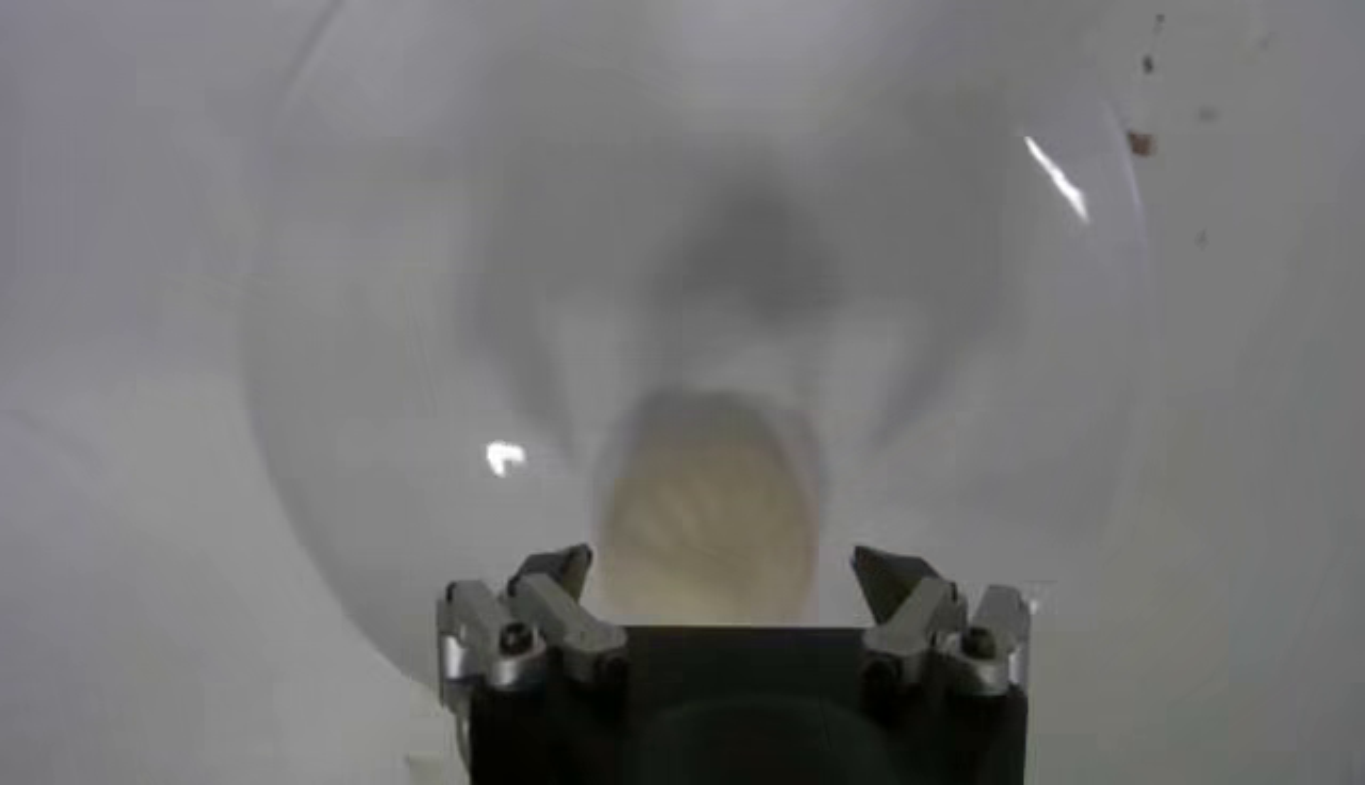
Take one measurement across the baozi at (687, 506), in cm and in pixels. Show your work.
Physical span: about 8.1 cm
Edge pixels: (606, 506), (820, 506)
Span in the image = 820 - 606 = 214 px
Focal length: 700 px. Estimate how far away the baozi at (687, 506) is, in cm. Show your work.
Depth = focal length * physical span / span in the image = 700 * 8.1 / 214 = 26.5 cm
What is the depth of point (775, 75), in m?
0.241
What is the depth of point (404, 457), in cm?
24.3
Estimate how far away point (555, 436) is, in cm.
25.4
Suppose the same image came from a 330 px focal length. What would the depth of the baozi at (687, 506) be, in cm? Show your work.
Depth = focal length * physical span / span in the image = 330 * 8.1 / 214 = 12.5 cm
